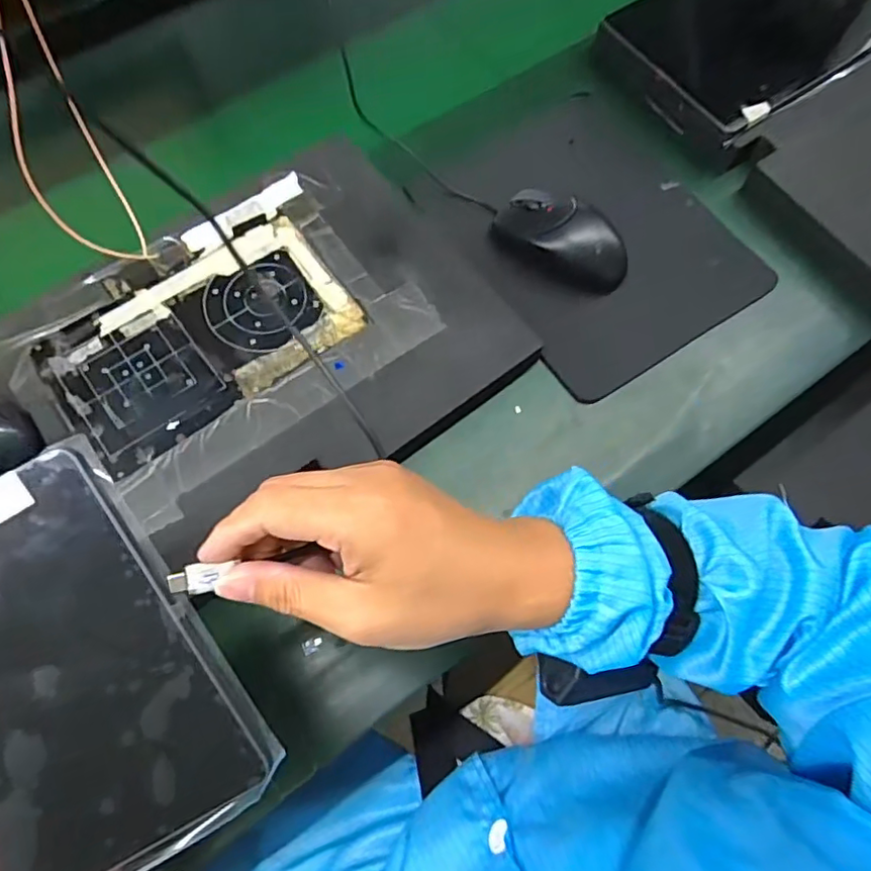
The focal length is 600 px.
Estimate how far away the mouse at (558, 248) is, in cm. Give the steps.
Opposite edges: (497, 211), (624, 278)
True size: about 11.6 cm
Apparent size = sqrt((624 - 497)^2 + (278 - 211)^2) = 144 px
Distance = focal length * true size / apparent size = 600 * 11.6 / 144 = 48.3 cm
